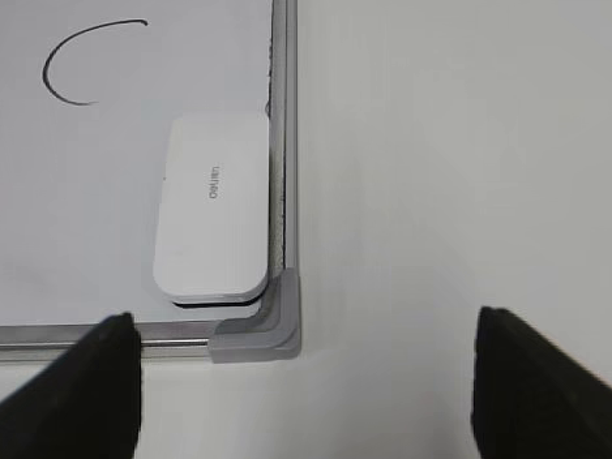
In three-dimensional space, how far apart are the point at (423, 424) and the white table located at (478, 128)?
0.202 meters
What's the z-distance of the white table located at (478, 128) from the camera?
0.423 meters
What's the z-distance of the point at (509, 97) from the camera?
0.437 meters
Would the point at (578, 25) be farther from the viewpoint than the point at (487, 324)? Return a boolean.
true
